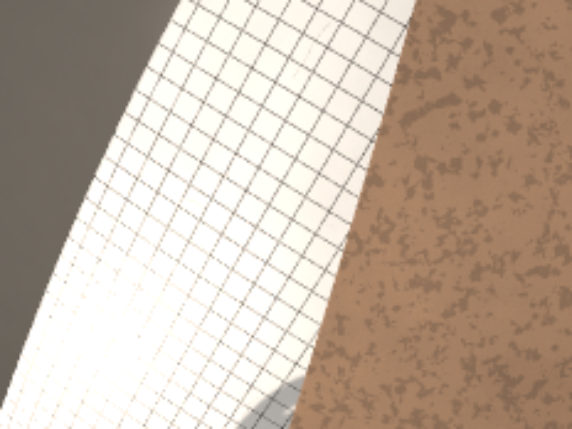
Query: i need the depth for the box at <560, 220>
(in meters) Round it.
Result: 0.18 meters
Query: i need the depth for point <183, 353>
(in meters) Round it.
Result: 0.27 meters
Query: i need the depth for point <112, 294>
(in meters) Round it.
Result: 0.28 meters
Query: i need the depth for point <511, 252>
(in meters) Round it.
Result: 0.19 meters
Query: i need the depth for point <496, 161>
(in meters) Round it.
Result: 0.18 meters
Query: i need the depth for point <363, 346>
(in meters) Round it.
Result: 0.20 meters
